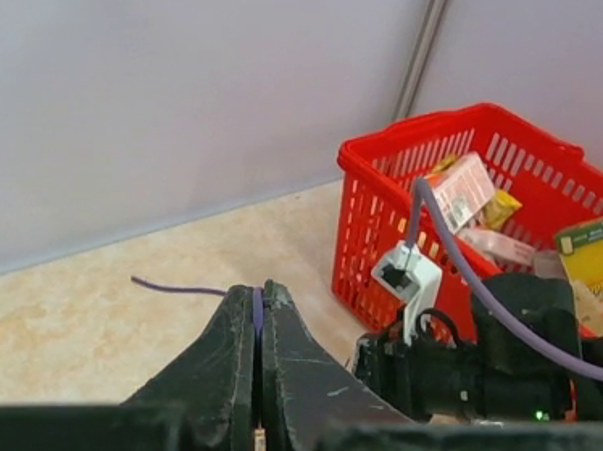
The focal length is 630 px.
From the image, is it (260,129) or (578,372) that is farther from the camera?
(260,129)

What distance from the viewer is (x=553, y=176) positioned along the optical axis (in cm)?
89.1

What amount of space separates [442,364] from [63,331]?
1.579 ft

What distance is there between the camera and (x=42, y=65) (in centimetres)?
69.7

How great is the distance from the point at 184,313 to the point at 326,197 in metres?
0.379

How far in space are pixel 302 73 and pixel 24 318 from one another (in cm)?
53.0

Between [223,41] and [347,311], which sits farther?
[347,311]

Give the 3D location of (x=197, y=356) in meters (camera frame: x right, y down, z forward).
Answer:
(-0.016, 0.020, 0.097)

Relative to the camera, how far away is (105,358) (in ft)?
2.438

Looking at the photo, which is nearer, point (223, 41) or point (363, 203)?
point (363, 203)

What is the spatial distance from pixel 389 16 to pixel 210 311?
54.5 centimetres

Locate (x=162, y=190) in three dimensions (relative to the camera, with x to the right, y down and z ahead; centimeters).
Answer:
(-20.8, -5.2, 92.6)

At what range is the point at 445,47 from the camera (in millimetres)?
1058

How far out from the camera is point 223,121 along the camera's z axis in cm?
92.0

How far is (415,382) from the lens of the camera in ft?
1.646

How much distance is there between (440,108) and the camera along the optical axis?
3.607ft

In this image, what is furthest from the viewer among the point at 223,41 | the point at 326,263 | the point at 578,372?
the point at 326,263

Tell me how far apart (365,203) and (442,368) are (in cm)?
30.4

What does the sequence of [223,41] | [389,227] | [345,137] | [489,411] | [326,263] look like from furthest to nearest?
1. [345,137]
2. [326,263]
3. [223,41]
4. [389,227]
5. [489,411]

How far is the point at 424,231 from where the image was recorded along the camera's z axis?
0.699m

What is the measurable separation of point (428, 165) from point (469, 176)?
5.9cm

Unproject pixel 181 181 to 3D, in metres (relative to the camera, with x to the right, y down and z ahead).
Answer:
(-0.182, -0.067, 0.939)

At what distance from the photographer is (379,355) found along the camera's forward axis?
501mm
